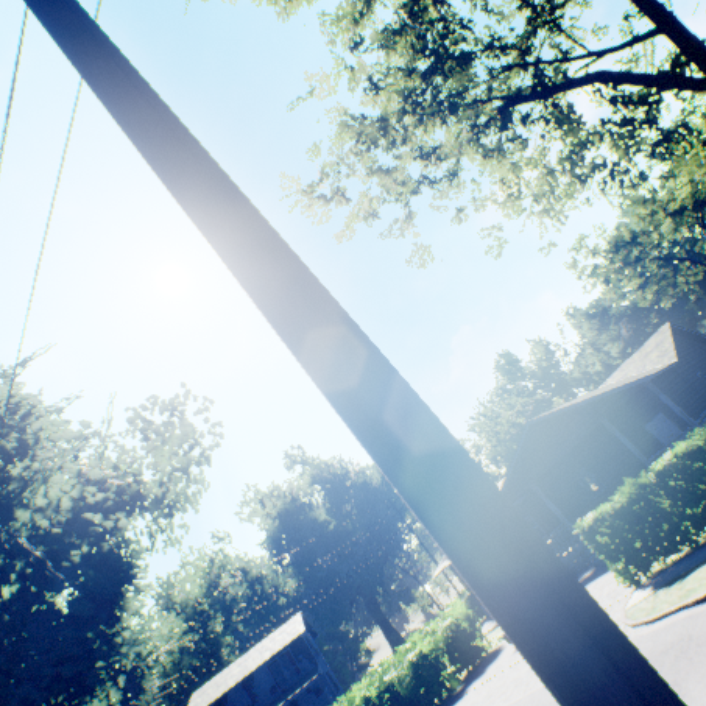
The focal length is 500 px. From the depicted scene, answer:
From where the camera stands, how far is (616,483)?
26303 millimetres

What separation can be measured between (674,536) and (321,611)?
248 ft

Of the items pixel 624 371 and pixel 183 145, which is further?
pixel 624 371

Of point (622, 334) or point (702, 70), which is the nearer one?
point (702, 70)

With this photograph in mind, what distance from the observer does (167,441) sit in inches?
769

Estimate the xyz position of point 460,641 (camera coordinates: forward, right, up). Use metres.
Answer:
(21.64, 4.90, -13.09)

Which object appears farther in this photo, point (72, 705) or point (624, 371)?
point (624, 371)

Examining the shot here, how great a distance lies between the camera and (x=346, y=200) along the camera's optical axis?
19.9 m

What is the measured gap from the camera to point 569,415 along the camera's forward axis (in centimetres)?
2284

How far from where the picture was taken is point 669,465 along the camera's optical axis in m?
12.5

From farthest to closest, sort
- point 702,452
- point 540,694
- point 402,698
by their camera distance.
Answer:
point 402,698
point 702,452
point 540,694

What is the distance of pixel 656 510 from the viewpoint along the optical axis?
12.8 metres

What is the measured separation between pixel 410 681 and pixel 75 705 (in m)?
12.1

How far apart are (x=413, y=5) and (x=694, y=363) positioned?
23139 mm

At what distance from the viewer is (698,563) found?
11.0 metres

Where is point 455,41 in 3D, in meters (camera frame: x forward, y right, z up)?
(13.75, 2.80, 8.29)

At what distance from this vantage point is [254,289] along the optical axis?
1597 millimetres

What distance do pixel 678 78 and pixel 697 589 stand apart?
13866 mm

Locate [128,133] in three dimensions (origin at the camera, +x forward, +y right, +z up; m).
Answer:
(2.06, -0.88, 0.86)

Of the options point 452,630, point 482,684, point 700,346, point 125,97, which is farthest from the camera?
point 700,346

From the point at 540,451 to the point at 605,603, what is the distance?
1006 centimetres

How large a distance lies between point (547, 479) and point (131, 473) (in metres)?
22.5

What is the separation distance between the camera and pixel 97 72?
220cm
